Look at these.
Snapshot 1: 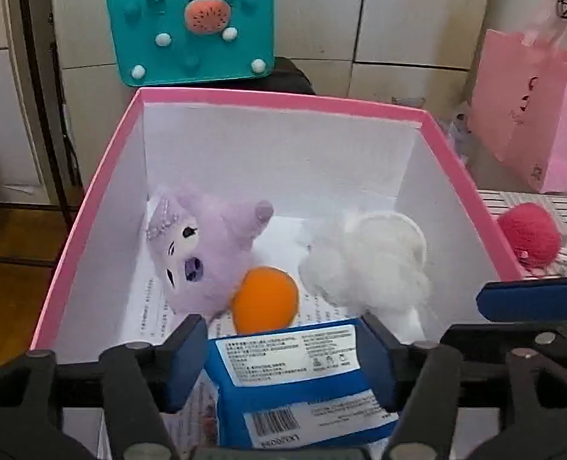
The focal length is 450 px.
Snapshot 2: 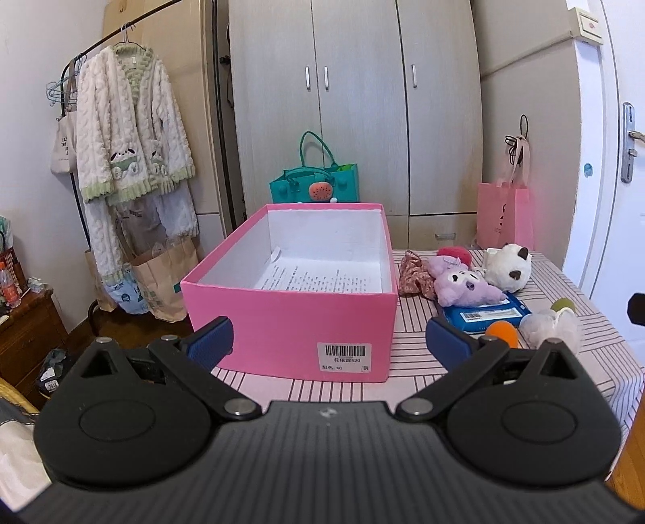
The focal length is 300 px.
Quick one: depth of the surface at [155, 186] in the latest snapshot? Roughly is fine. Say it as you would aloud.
One thousand fifty-six millimetres
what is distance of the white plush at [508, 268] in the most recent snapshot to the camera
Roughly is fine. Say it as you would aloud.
Three hundred eighty-six millimetres
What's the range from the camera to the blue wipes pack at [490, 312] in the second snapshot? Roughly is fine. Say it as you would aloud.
Three hundred forty-six millimetres
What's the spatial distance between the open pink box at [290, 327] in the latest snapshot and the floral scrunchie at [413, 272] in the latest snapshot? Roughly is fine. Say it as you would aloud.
Two hundred thirty-four millimetres
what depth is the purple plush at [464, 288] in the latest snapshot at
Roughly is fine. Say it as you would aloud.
Three hundred forty-nine millimetres
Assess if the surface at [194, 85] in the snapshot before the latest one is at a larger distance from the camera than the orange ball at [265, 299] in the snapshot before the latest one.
Yep
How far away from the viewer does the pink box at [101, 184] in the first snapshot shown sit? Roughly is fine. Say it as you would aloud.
Two hundred fifteen millimetres
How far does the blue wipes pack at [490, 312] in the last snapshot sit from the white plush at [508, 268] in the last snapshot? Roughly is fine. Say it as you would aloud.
Eighty-seven millimetres
